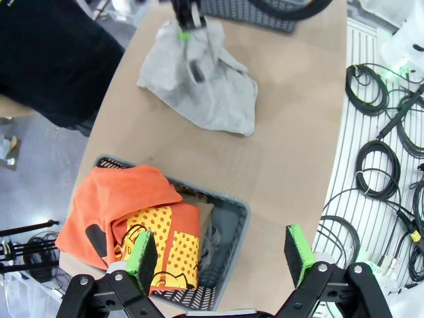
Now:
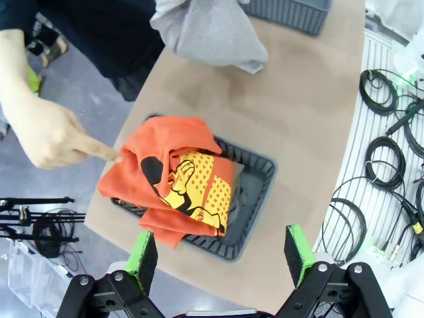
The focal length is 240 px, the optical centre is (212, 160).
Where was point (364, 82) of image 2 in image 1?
[349, 80]
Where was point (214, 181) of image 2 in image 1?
[174, 238]
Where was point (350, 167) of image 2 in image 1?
[338, 180]
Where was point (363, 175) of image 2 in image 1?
[354, 187]
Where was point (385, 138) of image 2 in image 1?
[376, 142]
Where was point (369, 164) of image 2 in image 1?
[360, 174]
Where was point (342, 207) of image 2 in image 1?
[331, 224]
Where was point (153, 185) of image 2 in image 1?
[101, 258]
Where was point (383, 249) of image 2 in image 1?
[379, 264]
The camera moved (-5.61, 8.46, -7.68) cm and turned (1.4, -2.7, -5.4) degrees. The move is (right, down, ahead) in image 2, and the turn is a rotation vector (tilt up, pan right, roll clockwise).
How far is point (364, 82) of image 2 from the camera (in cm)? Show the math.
Match in image 1: (349, 80)
Lens distortion: too large to triangulate
Depth ≈ 71.5 cm
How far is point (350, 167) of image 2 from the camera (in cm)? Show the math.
Match in image 1: (338, 180)
Lens distortion: too large to triangulate
Depth ≈ 68.5 cm
